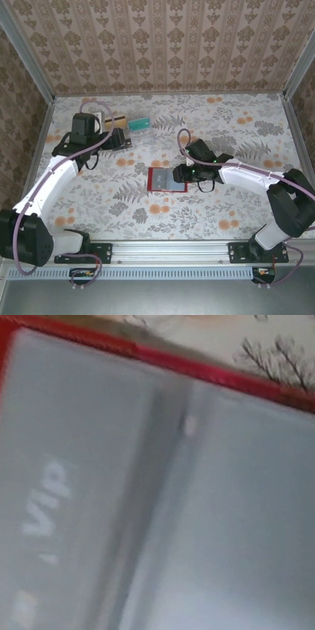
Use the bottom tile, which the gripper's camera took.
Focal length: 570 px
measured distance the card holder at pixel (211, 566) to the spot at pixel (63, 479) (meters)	0.050
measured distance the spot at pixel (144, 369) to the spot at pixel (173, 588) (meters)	0.059
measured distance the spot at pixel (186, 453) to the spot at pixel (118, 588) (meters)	0.042
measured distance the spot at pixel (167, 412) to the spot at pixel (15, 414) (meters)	0.050
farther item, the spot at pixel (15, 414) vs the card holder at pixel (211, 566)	spot at pixel (15, 414)
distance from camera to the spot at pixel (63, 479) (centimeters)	16.4
